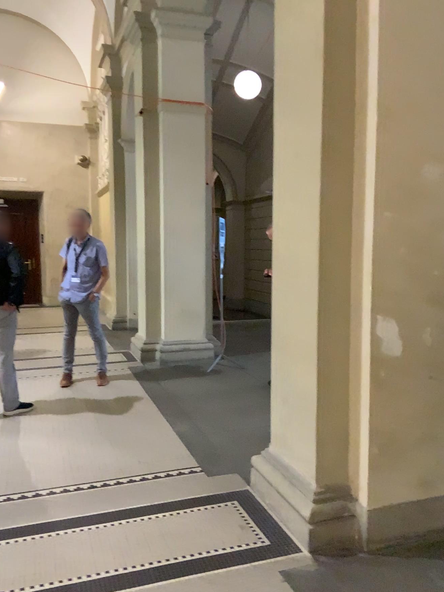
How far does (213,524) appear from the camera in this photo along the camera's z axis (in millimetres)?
2872

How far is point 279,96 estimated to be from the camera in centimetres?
276

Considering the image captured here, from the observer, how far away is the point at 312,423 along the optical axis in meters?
2.77

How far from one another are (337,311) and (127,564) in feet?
5.08

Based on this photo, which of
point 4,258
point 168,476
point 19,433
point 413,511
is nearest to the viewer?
point 413,511

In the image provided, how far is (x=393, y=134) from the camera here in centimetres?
253

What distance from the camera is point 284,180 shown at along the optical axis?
282cm

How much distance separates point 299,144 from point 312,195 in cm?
27

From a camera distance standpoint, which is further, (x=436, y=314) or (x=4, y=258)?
(x=4, y=258)

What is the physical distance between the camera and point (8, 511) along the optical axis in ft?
9.84

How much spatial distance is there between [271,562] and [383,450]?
0.75 metres

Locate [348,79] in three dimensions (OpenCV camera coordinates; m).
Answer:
(0.60, -1.04, 2.57)

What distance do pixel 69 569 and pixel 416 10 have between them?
3.02m

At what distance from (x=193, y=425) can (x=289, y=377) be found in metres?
1.71

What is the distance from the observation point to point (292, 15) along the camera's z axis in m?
2.67

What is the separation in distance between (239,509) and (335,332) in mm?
1175

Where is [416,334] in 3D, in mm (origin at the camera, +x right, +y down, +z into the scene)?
(954, 189, 2642)

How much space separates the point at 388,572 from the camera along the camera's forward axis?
8.14ft

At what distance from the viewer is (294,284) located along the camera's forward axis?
9.42 feet

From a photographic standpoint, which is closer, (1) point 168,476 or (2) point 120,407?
(1) point 168,476

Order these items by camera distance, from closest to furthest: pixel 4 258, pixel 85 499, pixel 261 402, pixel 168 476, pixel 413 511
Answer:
pixel 413 511
pixel 85 499
pixel 168 476
pixel 4 258
pixel 261 402

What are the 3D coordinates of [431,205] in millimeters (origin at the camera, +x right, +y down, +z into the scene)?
(1009, -436, 2585)

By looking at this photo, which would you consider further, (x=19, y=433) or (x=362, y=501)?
(x=19, y=433)
